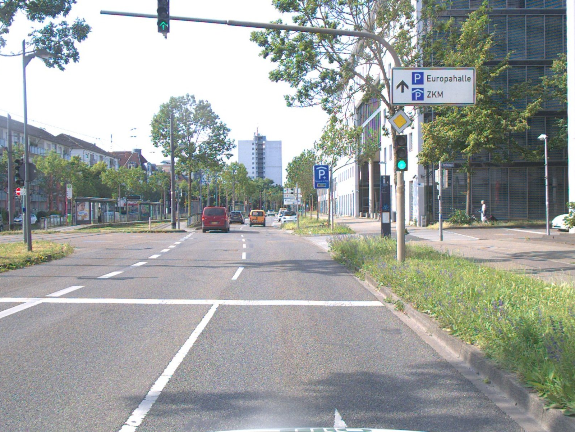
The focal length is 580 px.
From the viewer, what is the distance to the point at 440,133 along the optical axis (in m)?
36.8

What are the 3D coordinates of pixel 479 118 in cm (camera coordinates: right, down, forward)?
(1149, -555, 3452)

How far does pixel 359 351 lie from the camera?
258 inches

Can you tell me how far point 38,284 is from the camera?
12237 millimetres

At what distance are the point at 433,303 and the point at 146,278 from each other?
7599mm

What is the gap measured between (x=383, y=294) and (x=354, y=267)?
4.16 metres

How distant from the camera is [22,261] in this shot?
626 inches

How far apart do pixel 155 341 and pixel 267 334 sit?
4.60 ft

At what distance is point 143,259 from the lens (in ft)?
61.0

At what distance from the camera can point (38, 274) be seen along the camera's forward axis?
1429 centimetres

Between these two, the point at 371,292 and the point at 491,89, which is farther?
the point at 491,89

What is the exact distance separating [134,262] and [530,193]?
32.8 m

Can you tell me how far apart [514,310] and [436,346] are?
3.56 feet

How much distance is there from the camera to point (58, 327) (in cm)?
765

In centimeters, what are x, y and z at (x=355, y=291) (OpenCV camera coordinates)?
(133, 141, 1133)

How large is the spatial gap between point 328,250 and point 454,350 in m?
16.8

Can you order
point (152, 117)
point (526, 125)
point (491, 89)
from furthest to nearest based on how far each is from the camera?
point (152, 117) → point (526, 125) → point (491, 89)

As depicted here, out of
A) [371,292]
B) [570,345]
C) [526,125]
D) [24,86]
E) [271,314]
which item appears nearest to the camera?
[570,345]

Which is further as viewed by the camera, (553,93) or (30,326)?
(553,93)

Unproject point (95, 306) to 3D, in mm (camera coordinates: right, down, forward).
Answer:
(-3095, 1387, 9392)

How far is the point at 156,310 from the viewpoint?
362 inches

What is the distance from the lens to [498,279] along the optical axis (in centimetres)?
1005

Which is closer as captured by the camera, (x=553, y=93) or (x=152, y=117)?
(x=553, y=93)
